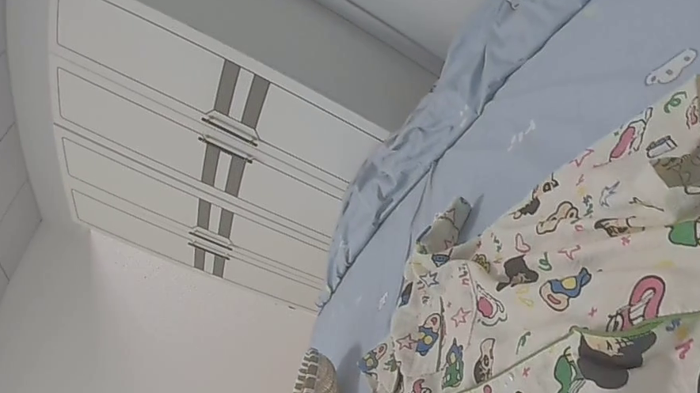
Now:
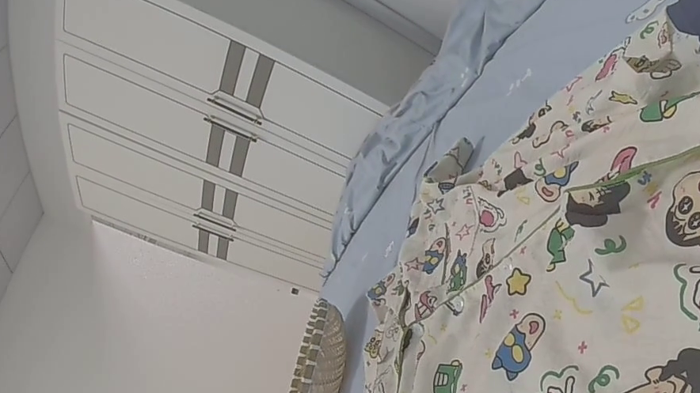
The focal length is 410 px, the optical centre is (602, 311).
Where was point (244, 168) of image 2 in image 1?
[240, 188]
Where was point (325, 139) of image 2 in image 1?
[322, 162]
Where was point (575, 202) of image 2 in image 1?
[589, 348]
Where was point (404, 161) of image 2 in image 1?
[400, 199]
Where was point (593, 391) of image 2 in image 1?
out of view
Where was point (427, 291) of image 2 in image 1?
[421, 379]
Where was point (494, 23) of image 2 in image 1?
[495, 58]
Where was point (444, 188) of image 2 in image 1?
[438, 261]
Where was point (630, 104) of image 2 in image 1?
[655, 211]
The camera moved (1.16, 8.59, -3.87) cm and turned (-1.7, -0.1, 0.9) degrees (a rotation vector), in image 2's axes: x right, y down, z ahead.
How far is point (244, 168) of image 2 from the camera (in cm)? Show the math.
In image 1: (240, 188)
Lens distortion: too large to triangulate
Depth by eye: about 136.7 cm
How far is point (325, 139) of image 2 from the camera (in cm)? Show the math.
In image 1: (322, 162)
Lens distortion: too large to triangulate
Depth by eye: about 136.7 cm
